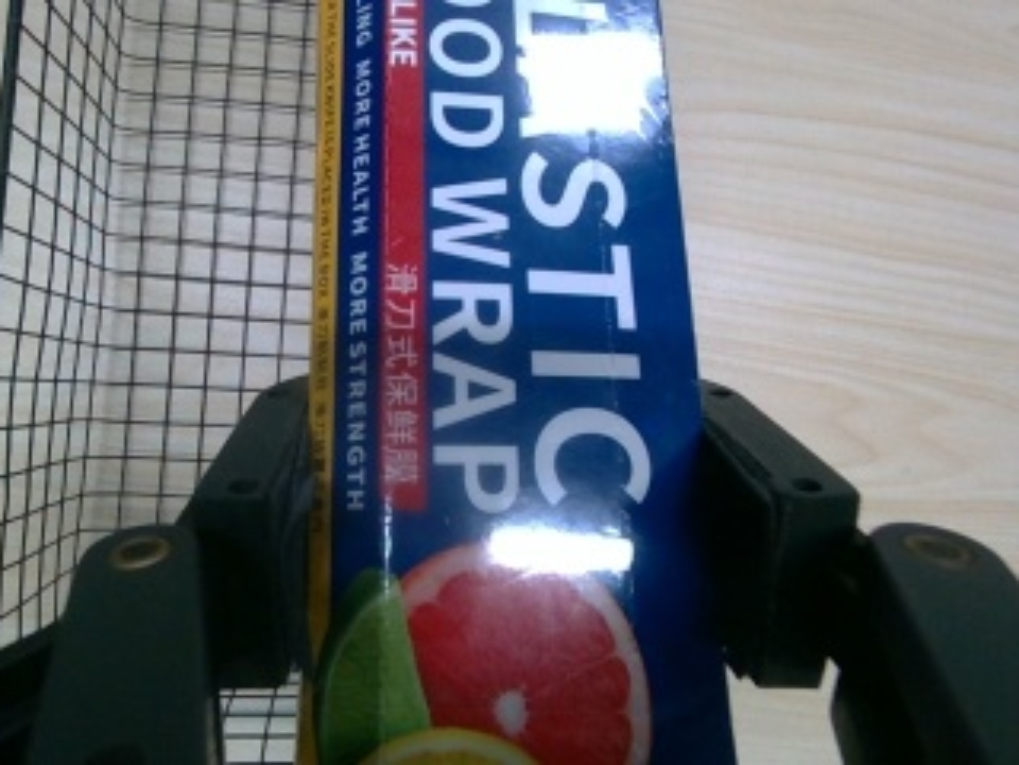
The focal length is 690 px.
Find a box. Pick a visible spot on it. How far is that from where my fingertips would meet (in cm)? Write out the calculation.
Where the fingertips would meet: at (482, 428), depth ~ 11.4 cm
Box: at (514, 645), depth ~ 7.7 cm
Ahead = object depth - fingertip depth = 7.7 - 11.4 = -3.7 cm
Right of the fingertips ~ 0.0 cm
Down from the fingertips ~ 2.2 cm
Straight-line distance = sqrt(ahead**2 + right**2 + down**2) = sqrt((-3.7)**2 + 0.0**2 + 2.2**2) = 4.3 cm
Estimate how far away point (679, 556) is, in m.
0.083
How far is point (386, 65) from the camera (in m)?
0.095
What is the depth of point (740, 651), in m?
0.080
